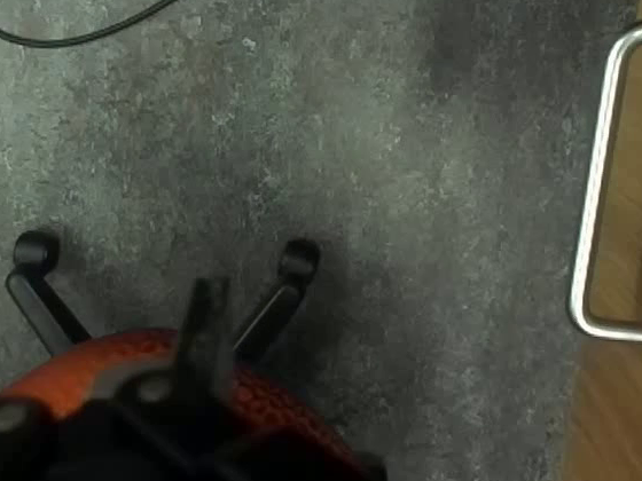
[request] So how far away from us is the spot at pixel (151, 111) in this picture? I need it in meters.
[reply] Approximately 1.038 m
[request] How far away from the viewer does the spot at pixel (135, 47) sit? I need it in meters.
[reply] Approximately 1.016 m
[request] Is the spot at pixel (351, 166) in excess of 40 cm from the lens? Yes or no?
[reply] Yes
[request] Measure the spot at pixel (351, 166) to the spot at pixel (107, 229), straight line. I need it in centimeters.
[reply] Approximately 32.8 cm
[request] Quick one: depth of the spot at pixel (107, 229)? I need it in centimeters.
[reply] Approximately 108.7 cm
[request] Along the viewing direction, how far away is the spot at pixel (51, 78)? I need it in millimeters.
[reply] Approximately 1032 mm
